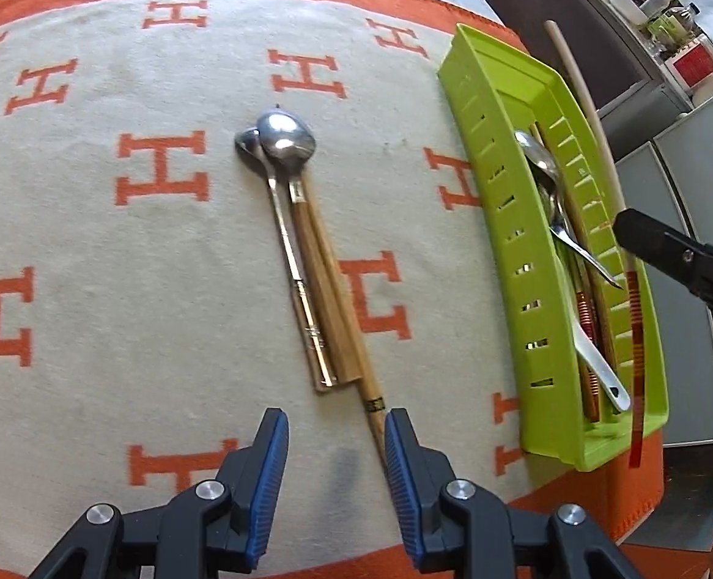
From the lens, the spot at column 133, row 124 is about 15.9 cm away.
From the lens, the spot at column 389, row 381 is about 16.5 cm away.
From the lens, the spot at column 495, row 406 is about 18.2 cm away.
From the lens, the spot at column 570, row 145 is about 26.0 cm away.
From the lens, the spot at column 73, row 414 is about 11.3 cm away.
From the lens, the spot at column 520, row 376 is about 18.9 cm away.
